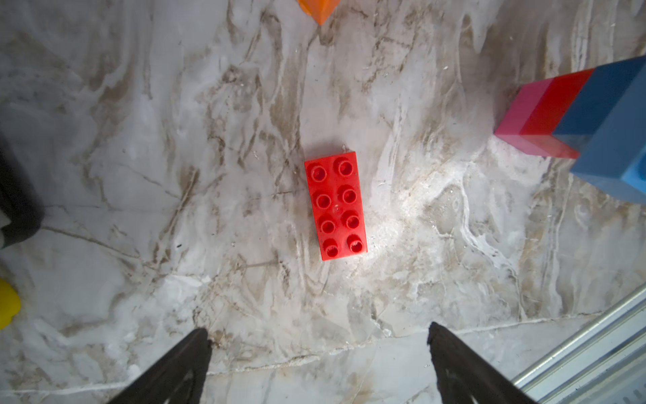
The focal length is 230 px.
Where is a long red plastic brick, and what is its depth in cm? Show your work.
Position in the image: (333, 173)
Edges: (329, 156), (345, 256)
Size in pixels = √((345 - 329)² + (256 - 156)²) = 101 px
True size ≈ 6.3 cm
Distance = focal length × true size / size in pixels = 230 × 6.3 / 101 = 14.3 cm
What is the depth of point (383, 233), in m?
0.171
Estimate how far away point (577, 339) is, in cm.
20.9
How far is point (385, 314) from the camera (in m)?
0.192
